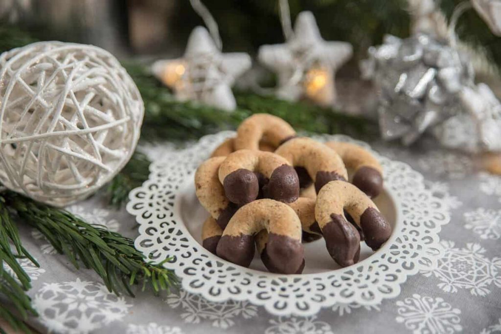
[INFO] width of the glittery star decoration located at (203, 71): 3.0 in.
[INFO] width of the crescent cookie located at (343, 229): 1.9 in.
[INFO] distance from camera to the stack of cookies located at (288, 197): 17.7 in.
[INFO] grip width for the stack of cookies located at (288, 197): 4.3 in.
[INFO] width (the vanillekipferl cookie located at (276, 232)): 1.8 in.
